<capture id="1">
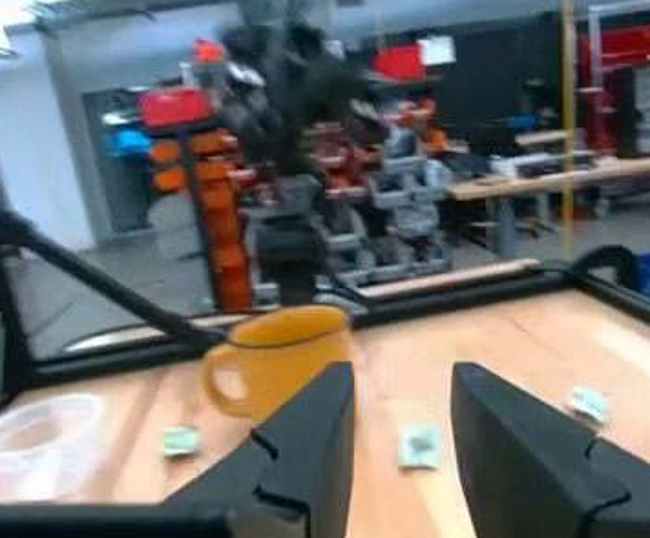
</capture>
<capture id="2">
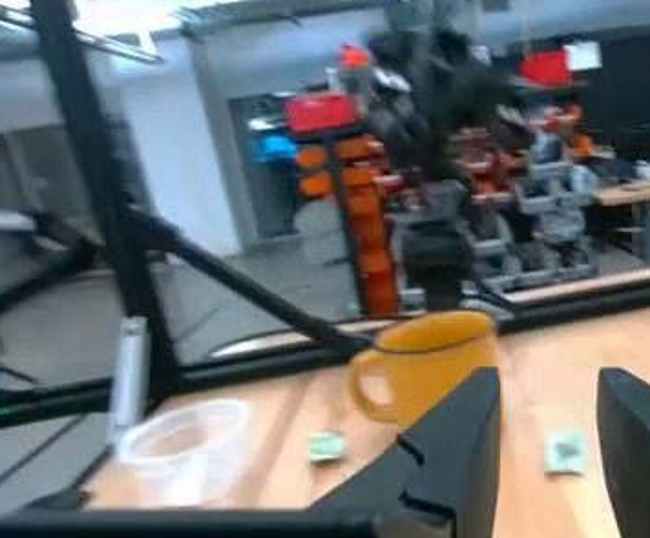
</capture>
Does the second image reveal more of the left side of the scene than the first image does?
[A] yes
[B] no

[A] yes

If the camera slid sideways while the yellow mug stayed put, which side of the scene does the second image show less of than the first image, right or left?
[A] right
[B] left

[A] right

